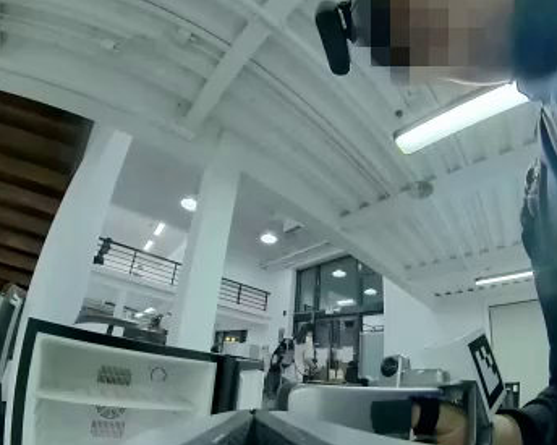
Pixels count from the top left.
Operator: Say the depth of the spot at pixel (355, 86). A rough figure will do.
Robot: 1.7 meters
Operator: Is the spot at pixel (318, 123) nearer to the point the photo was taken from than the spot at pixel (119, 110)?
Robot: no
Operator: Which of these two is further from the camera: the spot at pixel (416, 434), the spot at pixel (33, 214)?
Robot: the spot at pixel (33, 214)
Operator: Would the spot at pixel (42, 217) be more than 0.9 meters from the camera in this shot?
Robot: yes
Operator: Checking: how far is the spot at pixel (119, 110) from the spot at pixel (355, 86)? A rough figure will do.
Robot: 1.6 meters
